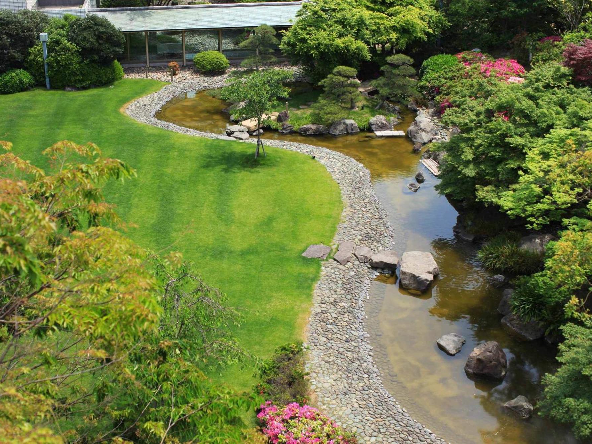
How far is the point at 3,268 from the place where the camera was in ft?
24.7

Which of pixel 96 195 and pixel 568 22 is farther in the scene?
pixel 568 22

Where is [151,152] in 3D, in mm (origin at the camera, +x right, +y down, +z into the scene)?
(-7028, -3360, 28670)

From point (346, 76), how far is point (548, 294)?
2086 cm

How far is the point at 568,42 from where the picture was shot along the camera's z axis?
35.5 m

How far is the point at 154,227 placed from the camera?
22330mm

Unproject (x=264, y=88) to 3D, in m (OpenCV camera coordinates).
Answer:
(-1.46, -6.07, 27.02)

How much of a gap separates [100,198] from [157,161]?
1874 centimetres

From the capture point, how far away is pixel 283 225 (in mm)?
23182

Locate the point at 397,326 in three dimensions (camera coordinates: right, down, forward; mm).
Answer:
(3230, 3318, 18979)

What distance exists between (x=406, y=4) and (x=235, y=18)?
40.4 feet

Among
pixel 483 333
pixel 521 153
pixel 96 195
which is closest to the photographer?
pixel 96 195

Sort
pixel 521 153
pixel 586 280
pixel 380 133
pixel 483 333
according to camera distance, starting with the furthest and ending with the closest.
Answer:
pixel 380 133, pixel 521 153, pixel 483 333, pixel 586 280

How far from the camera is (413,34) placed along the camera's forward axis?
38.9 metres

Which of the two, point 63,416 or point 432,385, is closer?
point 63,416

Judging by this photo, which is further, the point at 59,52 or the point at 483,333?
the point at 59,52

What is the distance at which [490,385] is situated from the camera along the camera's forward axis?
1673 centimetres

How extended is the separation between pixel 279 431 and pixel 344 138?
877 inches

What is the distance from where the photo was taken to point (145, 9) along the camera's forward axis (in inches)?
1690

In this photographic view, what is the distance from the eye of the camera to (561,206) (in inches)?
687

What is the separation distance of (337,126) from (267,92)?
24.9 feet

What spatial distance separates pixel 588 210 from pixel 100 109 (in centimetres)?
2576

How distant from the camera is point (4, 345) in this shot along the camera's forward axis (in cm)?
1188
